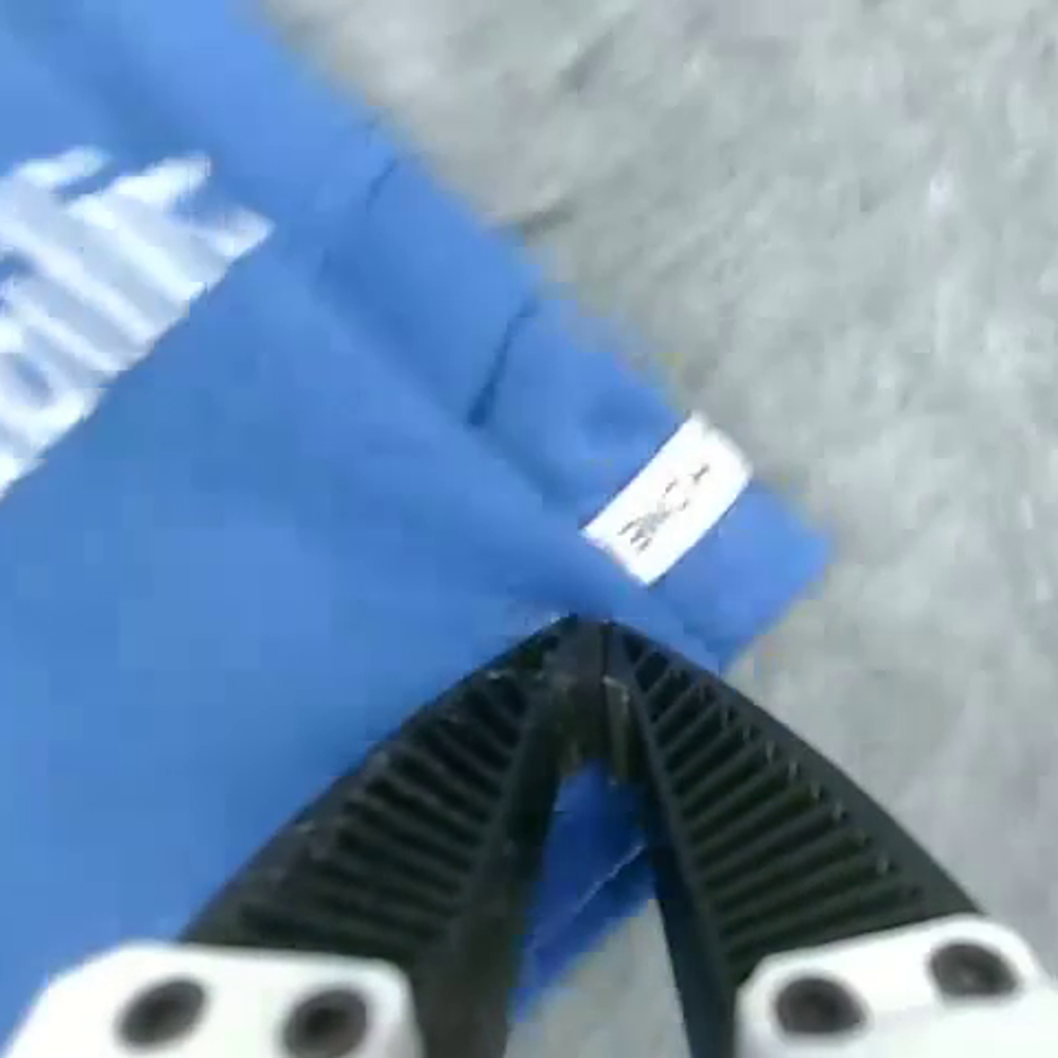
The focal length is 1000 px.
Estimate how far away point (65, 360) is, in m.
0.113
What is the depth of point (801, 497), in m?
0.128
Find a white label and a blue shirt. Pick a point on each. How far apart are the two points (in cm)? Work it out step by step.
White label: pixel (666, 501), depth ≈ 12.3 cm
Blue shirt: pixel (243, 552), depth ≈ 12.0 cm
Difference in the image plane ≈ 5.1 cm
Depth difference = 12.3 − 12.0 = 0.3 cm
Straight-line distance = √(difference in the image plane² + depth difference²) = √(5.1² + 0.3²) = 5.1 cm
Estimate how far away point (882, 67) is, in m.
0.115
